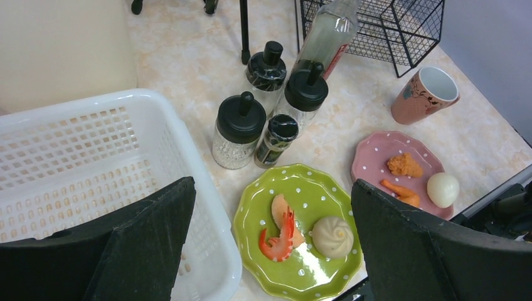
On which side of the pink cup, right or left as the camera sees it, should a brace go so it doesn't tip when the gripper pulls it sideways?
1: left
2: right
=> 1
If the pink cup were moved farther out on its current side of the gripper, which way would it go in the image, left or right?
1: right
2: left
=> 1
